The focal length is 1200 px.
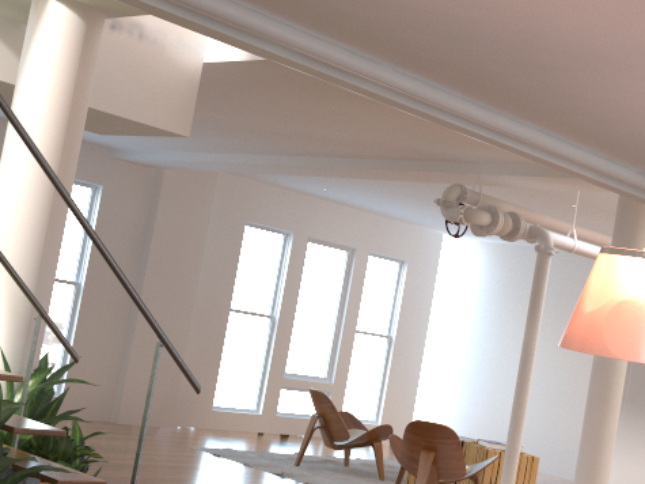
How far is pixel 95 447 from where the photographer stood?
10.3 m

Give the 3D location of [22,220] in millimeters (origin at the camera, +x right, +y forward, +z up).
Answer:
(-1308, 5354, 92)

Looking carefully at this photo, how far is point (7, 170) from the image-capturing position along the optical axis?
5.40 metres

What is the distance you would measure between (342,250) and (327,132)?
6.13 metres

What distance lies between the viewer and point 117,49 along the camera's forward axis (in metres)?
6.56

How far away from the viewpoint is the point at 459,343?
16.0m

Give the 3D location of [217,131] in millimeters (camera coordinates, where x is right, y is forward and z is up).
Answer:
(-823, 9597, 876)

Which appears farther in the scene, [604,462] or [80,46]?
[604,462]

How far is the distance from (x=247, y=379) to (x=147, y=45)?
7.61m

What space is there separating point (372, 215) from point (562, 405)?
3.32 m

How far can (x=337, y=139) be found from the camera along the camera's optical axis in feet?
29.2

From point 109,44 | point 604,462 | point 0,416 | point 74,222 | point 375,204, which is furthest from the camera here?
point 375,204

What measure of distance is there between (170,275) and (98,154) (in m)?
1.49

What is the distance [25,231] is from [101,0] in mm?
1065

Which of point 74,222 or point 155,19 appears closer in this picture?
point 155,19

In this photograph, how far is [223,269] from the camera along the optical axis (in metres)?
13.4

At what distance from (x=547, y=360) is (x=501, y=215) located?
7066mm

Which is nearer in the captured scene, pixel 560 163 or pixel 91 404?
pixel 560 163

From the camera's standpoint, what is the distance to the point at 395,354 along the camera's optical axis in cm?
1544

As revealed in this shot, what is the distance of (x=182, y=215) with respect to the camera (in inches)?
502

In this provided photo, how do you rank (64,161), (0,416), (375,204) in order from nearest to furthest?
(0,416) < (64,161) < (375,204)

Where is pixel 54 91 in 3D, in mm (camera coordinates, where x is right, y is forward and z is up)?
(-1178, 5399, 663)

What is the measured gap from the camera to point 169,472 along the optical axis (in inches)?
376
